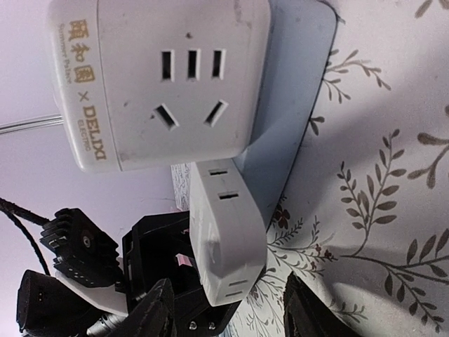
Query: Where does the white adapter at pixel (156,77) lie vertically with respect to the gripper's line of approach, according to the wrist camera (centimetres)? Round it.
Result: 8 cm up
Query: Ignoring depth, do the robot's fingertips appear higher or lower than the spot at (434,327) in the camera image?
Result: higher
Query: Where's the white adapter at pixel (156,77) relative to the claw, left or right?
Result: left
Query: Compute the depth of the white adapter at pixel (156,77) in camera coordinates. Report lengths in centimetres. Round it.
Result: around 6 cm
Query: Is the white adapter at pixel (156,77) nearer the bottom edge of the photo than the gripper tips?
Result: no
